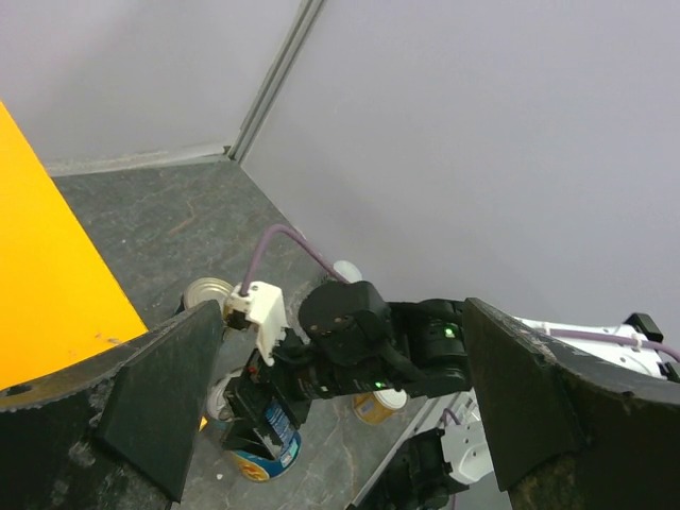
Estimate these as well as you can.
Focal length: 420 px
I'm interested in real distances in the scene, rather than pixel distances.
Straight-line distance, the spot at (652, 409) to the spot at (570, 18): 29.5 inches.
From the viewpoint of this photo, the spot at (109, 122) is 27.6 inches away.
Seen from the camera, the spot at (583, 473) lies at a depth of 2.9 inches.
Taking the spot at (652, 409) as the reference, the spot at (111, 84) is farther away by 23.4 inches.
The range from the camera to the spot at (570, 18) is 24.7 inches.
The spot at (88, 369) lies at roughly 3.5 inches from the camera.
